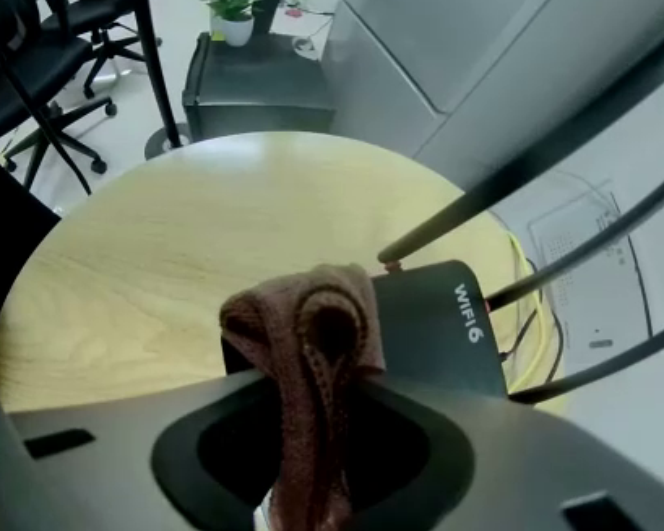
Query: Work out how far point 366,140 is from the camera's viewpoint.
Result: 553 millimeters
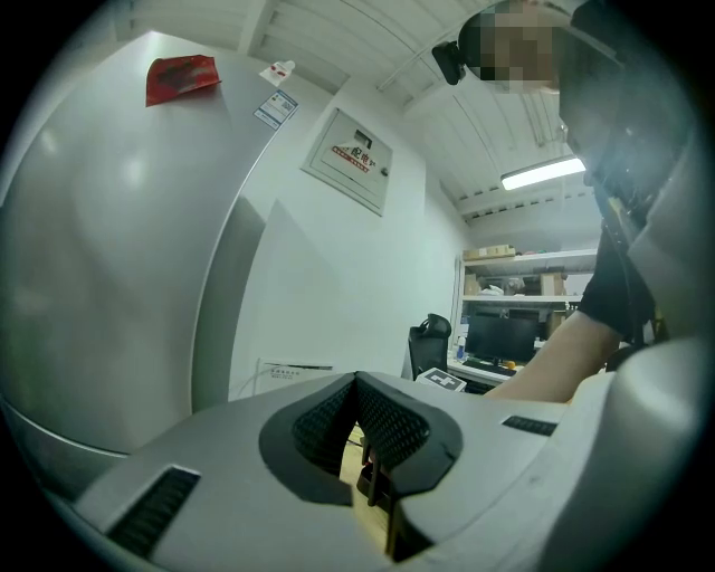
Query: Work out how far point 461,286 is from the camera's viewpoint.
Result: 1832 millimeters
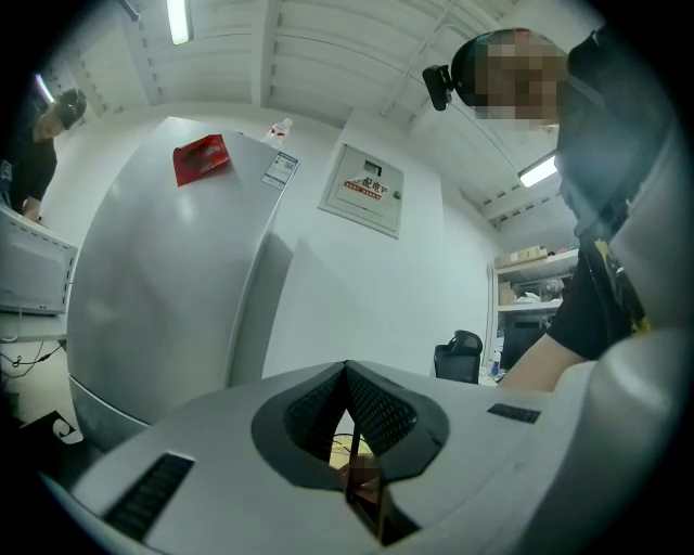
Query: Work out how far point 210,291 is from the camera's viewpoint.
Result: 303 millimeters
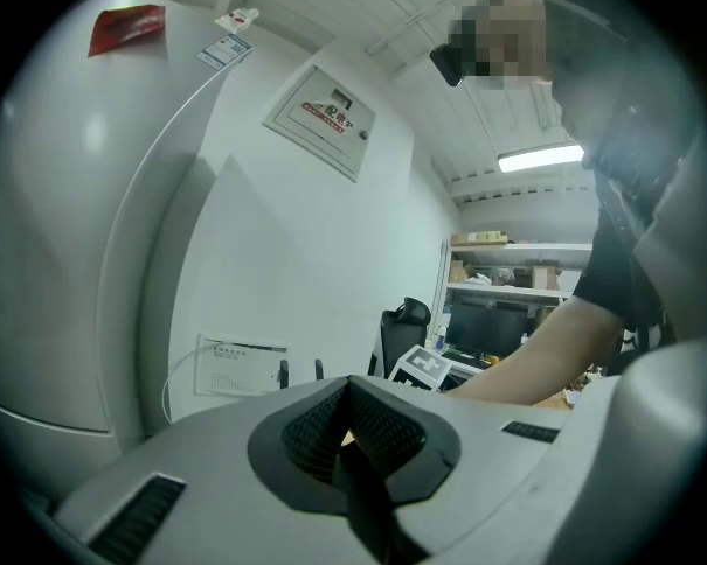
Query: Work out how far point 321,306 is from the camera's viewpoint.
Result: 713 millimeters
